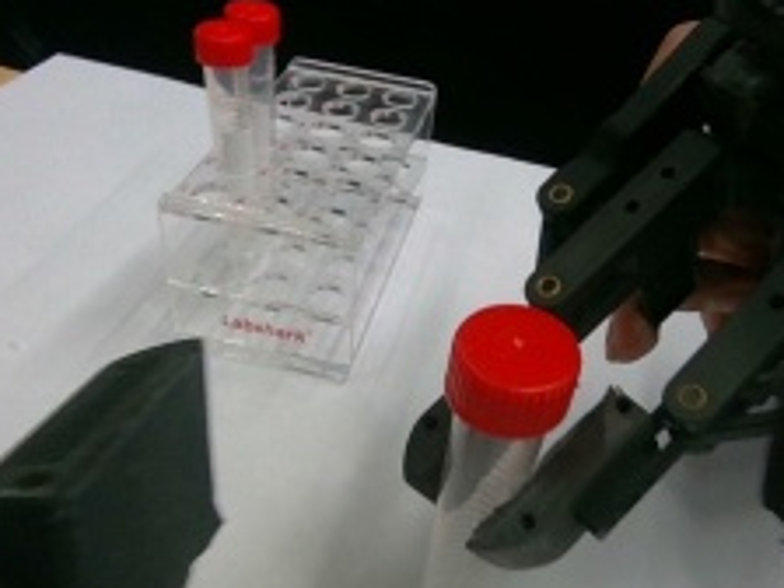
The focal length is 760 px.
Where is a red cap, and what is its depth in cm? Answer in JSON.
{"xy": [516, 351], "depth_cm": 12.3}
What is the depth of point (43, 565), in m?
0.069
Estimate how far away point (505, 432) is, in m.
0.124
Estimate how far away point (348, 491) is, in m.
0.289
